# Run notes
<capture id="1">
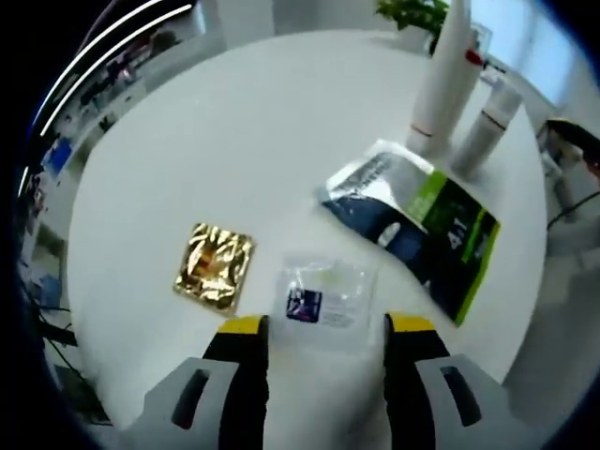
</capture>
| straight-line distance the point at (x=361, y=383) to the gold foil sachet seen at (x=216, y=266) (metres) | 0.135 |
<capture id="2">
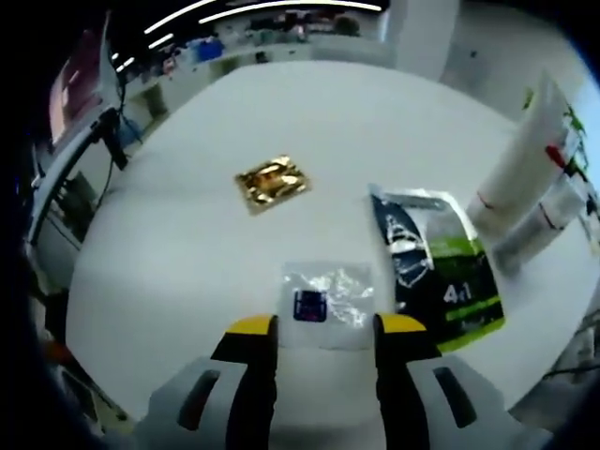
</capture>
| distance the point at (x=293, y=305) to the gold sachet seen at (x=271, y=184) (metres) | 0.120 |
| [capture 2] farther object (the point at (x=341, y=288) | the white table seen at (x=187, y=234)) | white table seen at (x=187, y=234) |
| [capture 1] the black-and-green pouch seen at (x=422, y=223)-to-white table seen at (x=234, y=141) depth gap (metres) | 0.055 |
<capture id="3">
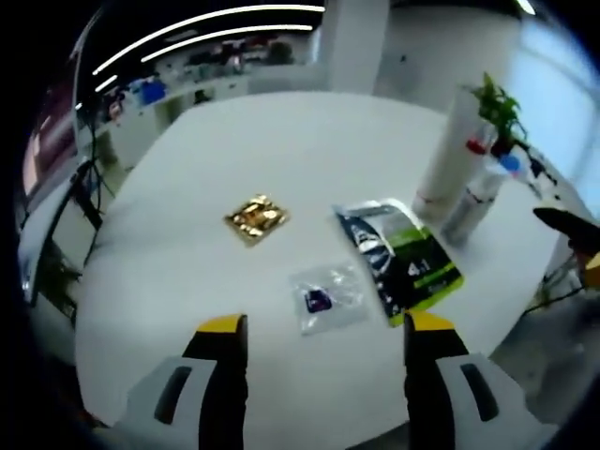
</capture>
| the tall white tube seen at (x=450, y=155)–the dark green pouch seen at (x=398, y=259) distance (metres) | 0.140 |
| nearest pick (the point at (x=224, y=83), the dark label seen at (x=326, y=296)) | dark label seen at (x=326, y=296) |
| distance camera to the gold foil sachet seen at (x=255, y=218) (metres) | 0.239 |
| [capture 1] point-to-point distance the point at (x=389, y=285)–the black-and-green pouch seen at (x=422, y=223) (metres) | 0.057 |
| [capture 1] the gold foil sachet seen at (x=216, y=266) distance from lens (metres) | 0.137 |
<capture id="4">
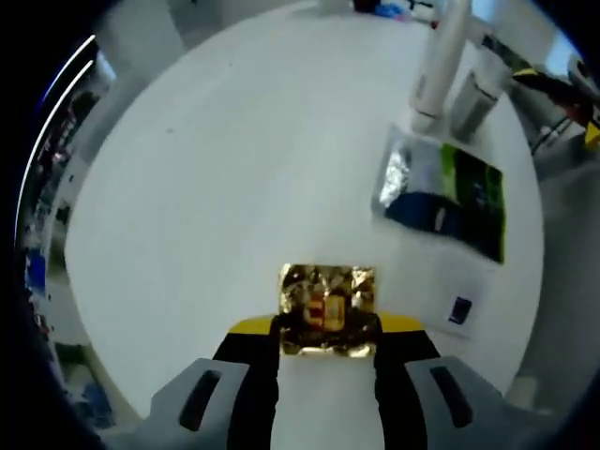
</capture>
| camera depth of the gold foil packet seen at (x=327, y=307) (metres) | 0.118 |
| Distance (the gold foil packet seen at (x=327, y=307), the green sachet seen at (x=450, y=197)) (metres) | 0.147 |
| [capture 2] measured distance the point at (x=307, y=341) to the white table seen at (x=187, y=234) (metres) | 0.141 |
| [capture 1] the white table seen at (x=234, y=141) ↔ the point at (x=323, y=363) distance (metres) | 0.233 |
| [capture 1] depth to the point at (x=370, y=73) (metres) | 0.292 |
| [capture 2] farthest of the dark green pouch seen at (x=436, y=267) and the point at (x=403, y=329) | dark green pouch seen at (x=436, y=267) |
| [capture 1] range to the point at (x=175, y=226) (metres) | 0.153 |
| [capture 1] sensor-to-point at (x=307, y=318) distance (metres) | 0.122 |
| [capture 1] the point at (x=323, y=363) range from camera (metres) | 0.108 |
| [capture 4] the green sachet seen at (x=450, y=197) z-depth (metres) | 0.156 |
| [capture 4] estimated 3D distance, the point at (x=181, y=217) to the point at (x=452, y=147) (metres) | 0.310 |
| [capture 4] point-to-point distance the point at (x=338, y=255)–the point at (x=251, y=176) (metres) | 0.113 |
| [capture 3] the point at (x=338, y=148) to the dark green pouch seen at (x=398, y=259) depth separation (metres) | 0.174 |
